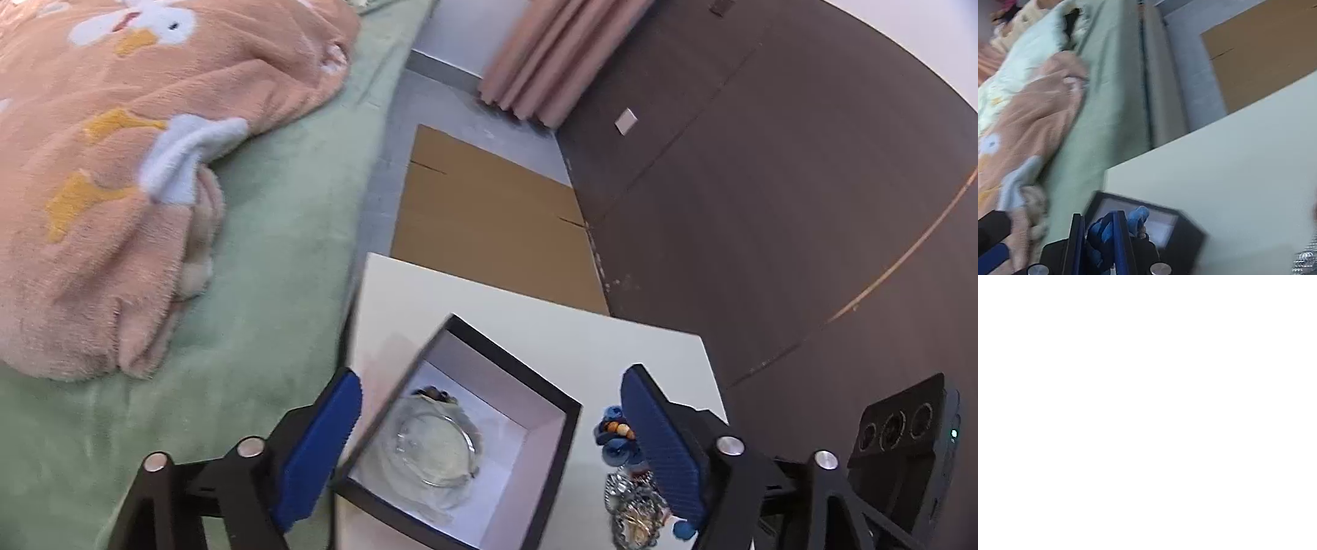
Measure how far the spot at pixel (1097, 47) and the spot at pixel (1249, 173) are from each other. Give it in centimeters. No need to be exact.
=> 61
Looking at this photo, would you say the spot at pixel (998, 43) is nearer to the camera than the spot at pixel (1249, 173)? Return a boolean.
=> False
how far apart the spot at pixel (1157, 123) and the spot at pixel (998, 43)
Give it in centimeters. No need to be exact.
=> 171
The spot at pixel (1198, 65) is how far from the spot at pixel (1190, 76) (centimeters)? No need to be exact.
=> 6
